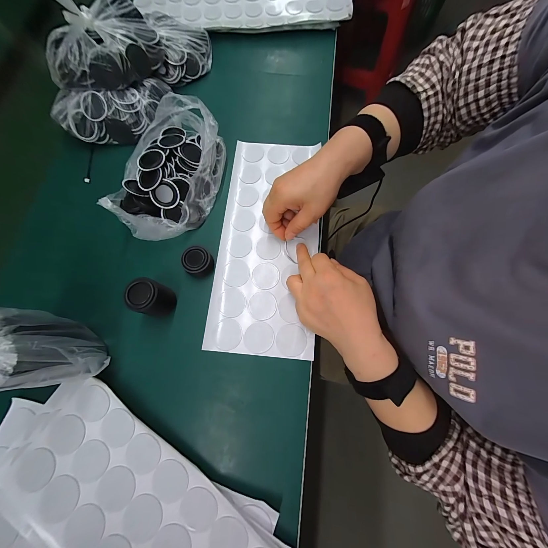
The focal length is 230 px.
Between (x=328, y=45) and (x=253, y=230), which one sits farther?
(x=328, y=45)

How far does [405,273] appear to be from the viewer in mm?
258

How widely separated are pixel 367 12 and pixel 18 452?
1.58m

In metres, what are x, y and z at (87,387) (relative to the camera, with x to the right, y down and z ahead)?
(-0.220, 0.133, 0.272)

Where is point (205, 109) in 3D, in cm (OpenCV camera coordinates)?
(-9.3, -22.3, 31.2)

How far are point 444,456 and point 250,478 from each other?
196 mm

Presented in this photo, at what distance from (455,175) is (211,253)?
293 millimetres

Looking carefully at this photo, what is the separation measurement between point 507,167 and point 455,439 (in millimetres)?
243

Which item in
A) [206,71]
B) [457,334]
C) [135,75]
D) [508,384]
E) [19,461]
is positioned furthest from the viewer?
[206,71]

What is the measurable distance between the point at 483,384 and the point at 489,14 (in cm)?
33.4

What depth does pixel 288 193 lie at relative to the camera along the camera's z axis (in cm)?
26.9

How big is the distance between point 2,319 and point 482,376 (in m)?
0.40

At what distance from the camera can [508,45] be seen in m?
0.20

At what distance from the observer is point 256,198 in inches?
13.94

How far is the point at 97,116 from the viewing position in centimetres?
34.6

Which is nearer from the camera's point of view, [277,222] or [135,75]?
[277,222]

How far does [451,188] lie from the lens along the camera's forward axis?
220mm

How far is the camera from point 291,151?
0.38 metres

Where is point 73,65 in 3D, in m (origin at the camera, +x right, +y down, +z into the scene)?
(-0.275, -0.285, 0.315)

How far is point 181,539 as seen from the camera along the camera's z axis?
235mm

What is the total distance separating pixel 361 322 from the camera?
0.776 feet

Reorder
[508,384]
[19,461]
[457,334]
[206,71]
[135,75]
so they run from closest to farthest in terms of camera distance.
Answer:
[508,384]
[457,334]
[19,461]
[135,75]
[206,71]

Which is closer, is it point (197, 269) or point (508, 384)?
point (508, 384)
